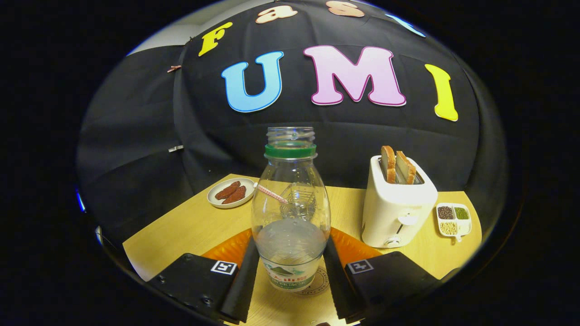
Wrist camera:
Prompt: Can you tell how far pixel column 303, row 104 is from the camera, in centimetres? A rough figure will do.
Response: Looks like 47 centimetres.

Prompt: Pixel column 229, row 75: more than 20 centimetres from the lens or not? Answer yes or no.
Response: yes

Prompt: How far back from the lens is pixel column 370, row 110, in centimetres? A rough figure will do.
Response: The depth is 40 centimetres.

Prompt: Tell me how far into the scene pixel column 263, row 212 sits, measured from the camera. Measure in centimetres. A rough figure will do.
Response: It's about 9 centimetres away.

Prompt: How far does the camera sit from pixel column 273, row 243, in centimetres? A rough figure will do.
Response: Its depth is about 9 centimetres.

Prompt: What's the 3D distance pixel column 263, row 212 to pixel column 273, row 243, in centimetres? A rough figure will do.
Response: Looks like 3 centimetres.

